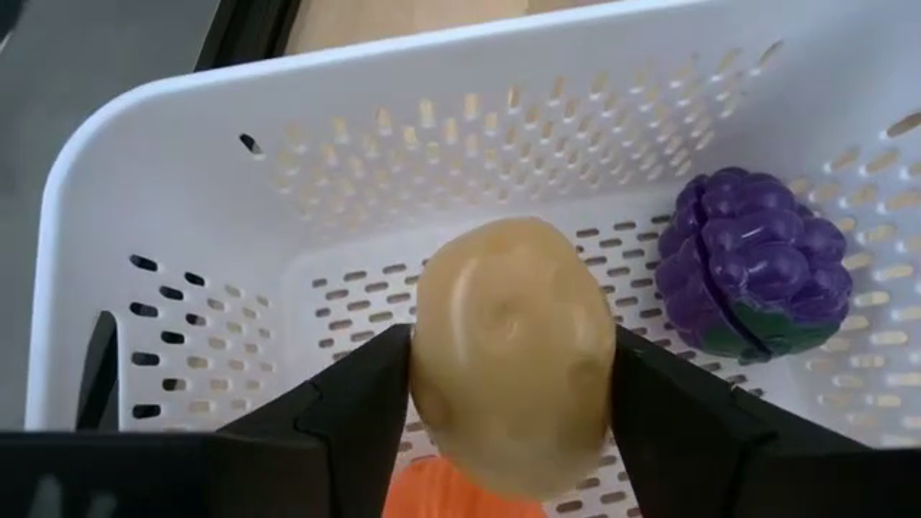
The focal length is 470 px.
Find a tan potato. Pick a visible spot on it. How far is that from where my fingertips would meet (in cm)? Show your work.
Where the fingertips would meet: at (508, 345), depth ≈ 11.0 cm
Tan potato: at (513, 340), depth ≈ 8.1 cm
Forward = object depth − fingertip depth = 8.1 − 11.0 = -2.9 cm
Right of the fingertips ≈ -0.2 cm
Down from the fingertips ≈ -0.6 cm
Straight-line distance = √(forward² + right² + down²) = √((-2.9)² + (-0.2)² + (-0.6)²) = 3.0 cm
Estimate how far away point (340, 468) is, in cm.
6.2
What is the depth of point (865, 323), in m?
0.131
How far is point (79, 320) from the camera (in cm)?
8.6
